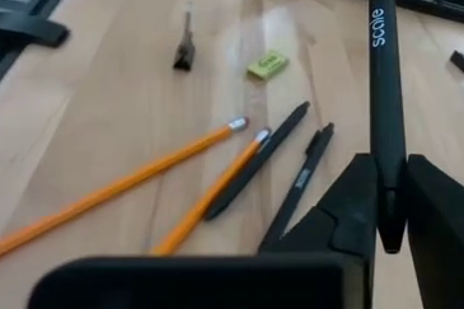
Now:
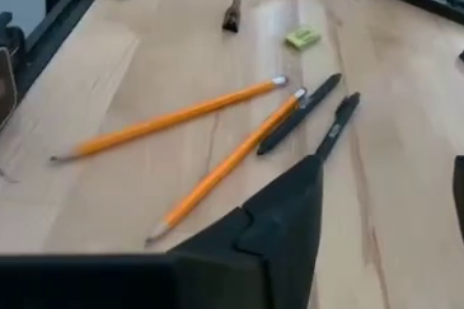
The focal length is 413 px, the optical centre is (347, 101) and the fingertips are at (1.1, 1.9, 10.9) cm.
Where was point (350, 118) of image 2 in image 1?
[321, 158]
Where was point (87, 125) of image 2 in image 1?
out of view
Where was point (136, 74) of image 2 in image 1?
[63, 141]
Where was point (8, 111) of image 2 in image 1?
out of view
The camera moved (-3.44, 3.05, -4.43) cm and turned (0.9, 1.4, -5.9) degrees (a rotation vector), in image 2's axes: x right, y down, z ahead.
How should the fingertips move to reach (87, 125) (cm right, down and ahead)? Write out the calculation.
Same point in image 1: out of view, so can't triangulate
Estimated depth ~ 25.0 cm
Right of the camera ~ -16.0 cm
Down from the camera ~ 1.5 cm
Offset = (right, down, depth) - fingertips = (-16.0, 1.5, 25.0) - (1.1, 1.9, 10.9) = (-17.1, -0.4, 14.1) cm
Would the fingertips close on that exact spot? no
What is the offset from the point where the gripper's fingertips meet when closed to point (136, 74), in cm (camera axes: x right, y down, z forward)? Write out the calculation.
Same point in image 1: (63, 141)
Lens distortion: small
Without the rotation = (63, 141) rotated by (-0.9, -1.4, 5.9) degrees = (45, 118)
Parallax in x = 45 - 136 = -91 px
Pixels from centre = 45 - 347 = -302 px
Depth = (focal length * move right - pixels from centre * move ahead) / parallax = (413 * (-3.44) - (-302) * (-4.43)) / (-91) = (-1420.72 - 1337.86) / (-91) = -2758.58 / (-91) = 30.3 cm
Right of the camera = (x - centre x) * depth / focal length = (136 - 347) * 30.3 / 413 = -15.5 cm
Down from the camera = (y - centre y) * depth / focal length = (74 - 101) * 30.3 / 413 = -2.0 cm
Offset = (right, down, depth) - fingertips = (-15.5, -2.0, 30.3) - (1.1, 1.9, 10.9) = (-16.6, -3.9, 19.4) cm
Would the fingertips close on that exact spot? no
